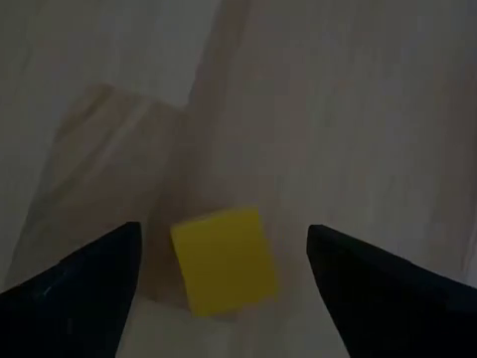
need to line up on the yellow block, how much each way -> left by 2 mm; down by 3 mm
